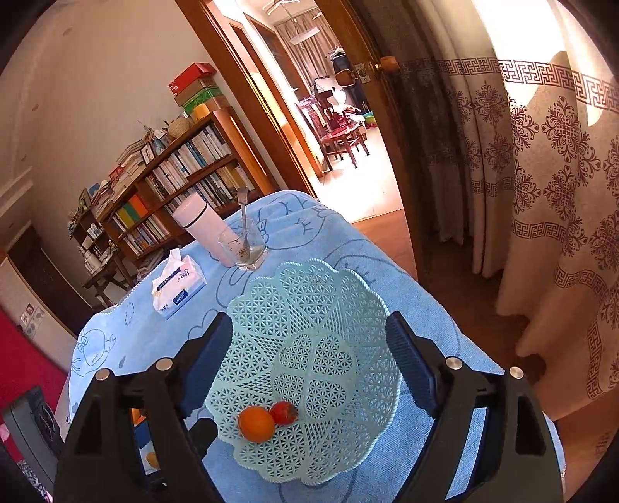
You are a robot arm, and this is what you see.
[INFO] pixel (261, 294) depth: 26 cm.
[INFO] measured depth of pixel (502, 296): 62 cm.
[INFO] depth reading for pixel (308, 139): 242 cm.
